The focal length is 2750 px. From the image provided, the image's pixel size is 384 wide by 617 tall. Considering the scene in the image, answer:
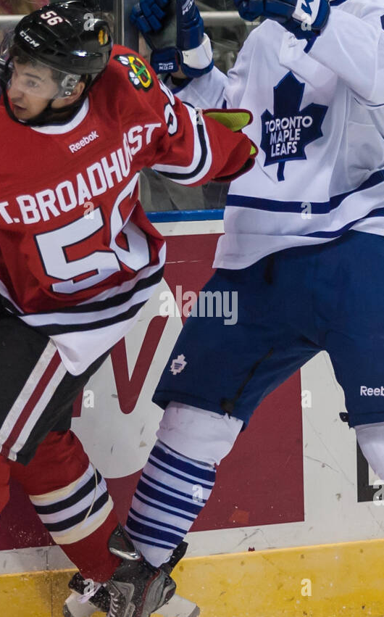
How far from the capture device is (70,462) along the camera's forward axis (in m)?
5.71

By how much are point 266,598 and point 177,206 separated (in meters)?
0.95

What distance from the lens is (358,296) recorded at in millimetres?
5625

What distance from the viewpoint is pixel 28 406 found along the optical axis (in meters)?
5.29

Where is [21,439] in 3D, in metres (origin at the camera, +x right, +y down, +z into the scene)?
(-0.33, 0.25, 5.28)

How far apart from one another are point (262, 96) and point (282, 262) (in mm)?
355

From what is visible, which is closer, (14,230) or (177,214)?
(14,230)

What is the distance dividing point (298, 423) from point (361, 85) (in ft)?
5.09

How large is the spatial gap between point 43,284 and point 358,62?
738mm

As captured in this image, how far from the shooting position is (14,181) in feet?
16.5

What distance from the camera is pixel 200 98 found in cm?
594

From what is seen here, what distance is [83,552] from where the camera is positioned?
583 centimetres

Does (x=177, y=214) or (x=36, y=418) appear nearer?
(x=36, y=418)

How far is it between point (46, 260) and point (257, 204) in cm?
72

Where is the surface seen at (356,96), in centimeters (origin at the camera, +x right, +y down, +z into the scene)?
(32, -41, 534)

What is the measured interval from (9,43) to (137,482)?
4.71 ft

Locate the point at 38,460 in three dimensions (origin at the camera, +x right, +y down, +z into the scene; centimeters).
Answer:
(-31, 31, 565)

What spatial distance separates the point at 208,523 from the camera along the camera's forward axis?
6.46 m

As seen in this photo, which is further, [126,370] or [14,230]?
[126,370]

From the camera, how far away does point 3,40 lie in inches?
231

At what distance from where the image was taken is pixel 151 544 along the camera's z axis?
19.2 feet
